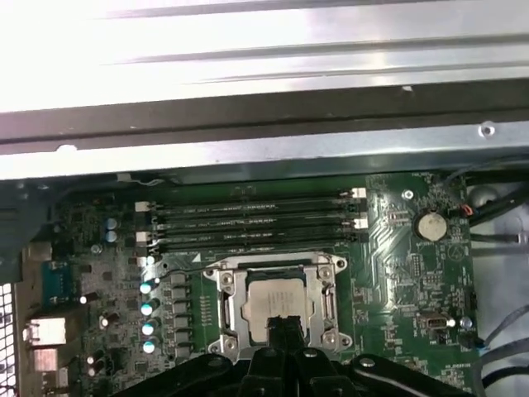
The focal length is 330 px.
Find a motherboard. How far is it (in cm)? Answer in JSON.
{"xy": [177, 273], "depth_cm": 23.1}
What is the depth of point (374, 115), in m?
0.087
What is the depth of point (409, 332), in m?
0.234
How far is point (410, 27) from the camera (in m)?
0.262
